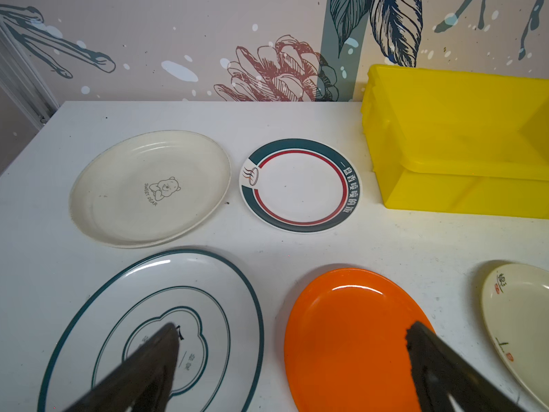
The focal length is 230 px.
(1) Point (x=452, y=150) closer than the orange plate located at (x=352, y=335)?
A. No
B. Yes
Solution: A. No
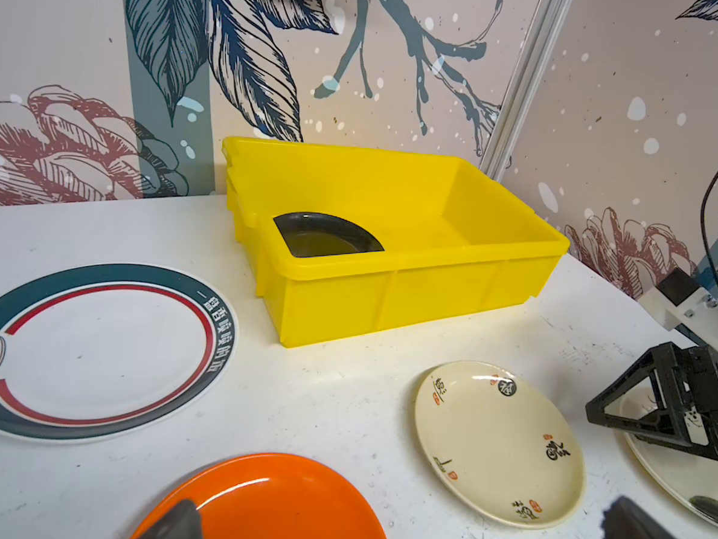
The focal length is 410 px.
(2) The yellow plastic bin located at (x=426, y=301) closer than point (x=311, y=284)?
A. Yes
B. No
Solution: B. No
